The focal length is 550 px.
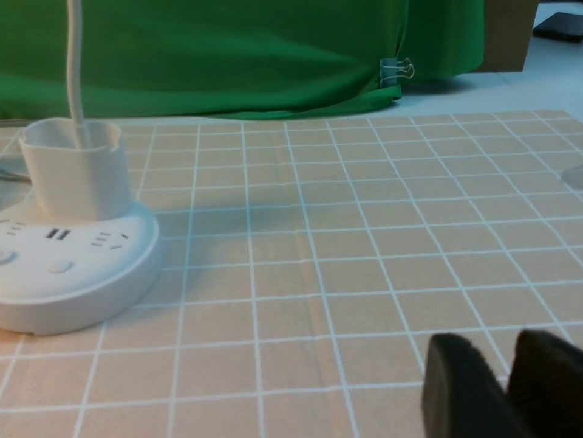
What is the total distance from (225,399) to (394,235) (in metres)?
0.196

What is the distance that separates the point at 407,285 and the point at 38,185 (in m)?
0.264

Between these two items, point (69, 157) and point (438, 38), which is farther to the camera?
point (438, 38)

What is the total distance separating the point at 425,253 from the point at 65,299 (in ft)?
0.822

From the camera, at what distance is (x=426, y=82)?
28.22 inches

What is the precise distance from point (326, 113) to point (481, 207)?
0.227 meters

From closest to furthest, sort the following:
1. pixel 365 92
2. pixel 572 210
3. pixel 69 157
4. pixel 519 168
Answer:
pixel 69 157, pixel 572 210, pixel 519 168, pixel 365 92

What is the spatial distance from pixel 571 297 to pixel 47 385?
334mm

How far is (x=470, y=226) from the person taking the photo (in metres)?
0.441

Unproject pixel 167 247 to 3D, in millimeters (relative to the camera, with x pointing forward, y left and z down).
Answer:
(415, 94, 21)

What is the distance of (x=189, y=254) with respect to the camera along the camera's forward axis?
408mm

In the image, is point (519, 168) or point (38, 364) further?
point (519, 168)

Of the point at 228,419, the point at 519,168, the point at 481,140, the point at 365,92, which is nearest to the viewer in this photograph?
the point at 228,419

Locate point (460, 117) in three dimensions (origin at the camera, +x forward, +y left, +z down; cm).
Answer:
(62.5, -19.0, -11.5)

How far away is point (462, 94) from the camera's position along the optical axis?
0.681 m

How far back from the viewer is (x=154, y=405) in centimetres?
29.5

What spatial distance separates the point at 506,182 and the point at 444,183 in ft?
0.184

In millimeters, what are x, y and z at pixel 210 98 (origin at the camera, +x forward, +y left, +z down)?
(615, 90, -134)

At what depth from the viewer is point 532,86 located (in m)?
0.707

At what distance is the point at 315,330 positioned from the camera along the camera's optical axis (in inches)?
13.50

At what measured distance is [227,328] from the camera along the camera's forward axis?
344 millimetres

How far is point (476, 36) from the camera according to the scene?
65.0 centimetres

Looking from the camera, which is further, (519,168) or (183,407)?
(519,168)
